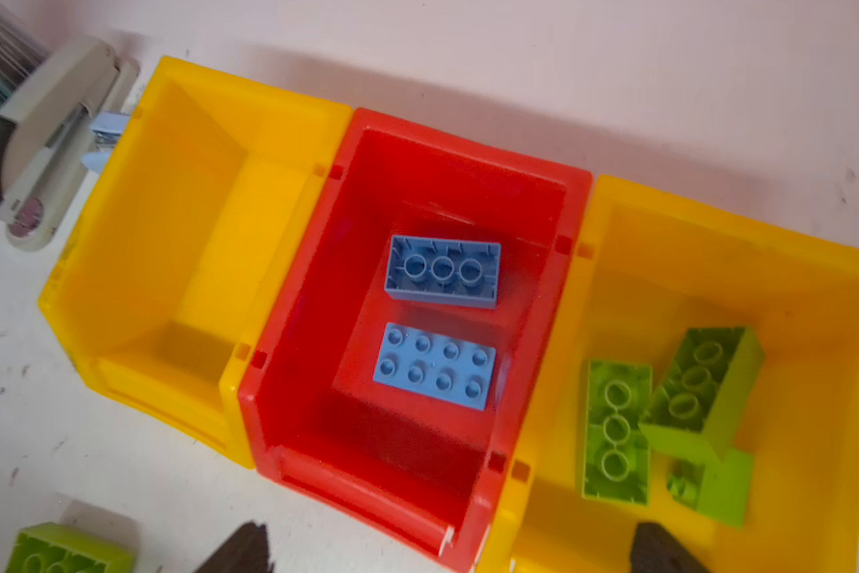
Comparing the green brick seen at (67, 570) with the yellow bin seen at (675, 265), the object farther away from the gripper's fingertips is the green brick.
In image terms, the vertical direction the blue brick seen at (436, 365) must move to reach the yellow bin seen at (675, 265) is up.
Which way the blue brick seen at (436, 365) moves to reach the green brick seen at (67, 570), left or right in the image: left.
